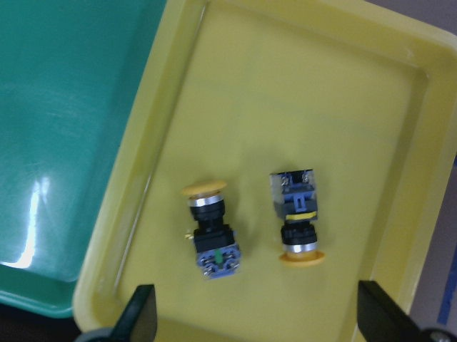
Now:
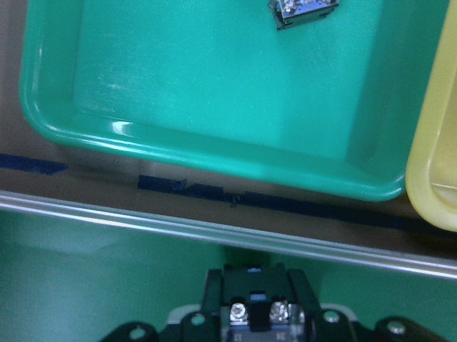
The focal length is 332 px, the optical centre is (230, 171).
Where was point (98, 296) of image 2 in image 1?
out of view
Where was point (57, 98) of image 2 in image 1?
out of view
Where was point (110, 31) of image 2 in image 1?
out of view
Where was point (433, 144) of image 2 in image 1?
[93, 280]
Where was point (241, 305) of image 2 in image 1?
out of view
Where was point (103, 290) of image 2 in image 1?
out of view
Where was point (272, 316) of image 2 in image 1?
out of view
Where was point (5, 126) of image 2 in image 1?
out of view
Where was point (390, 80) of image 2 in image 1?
[92, 221]
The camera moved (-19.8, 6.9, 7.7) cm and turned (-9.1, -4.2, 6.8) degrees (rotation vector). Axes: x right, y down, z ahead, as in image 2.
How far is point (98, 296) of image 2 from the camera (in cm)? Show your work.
Match in image 1: out of view, so can't triangulate
Depth ≈ 17.1 cm
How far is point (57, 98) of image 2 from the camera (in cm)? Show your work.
Match in image 1: out of view, so can't triangulate
Depth ≈ 21.0 cm
